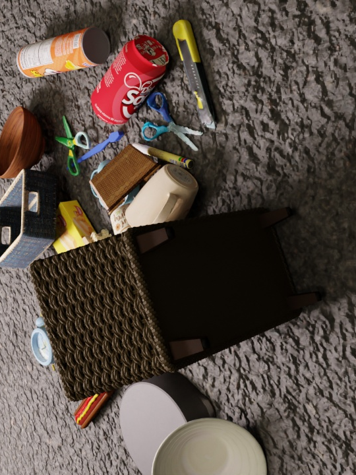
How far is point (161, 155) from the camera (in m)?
0.970
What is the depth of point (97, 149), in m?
1.111
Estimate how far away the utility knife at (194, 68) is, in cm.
89.5
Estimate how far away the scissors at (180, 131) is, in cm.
94.6
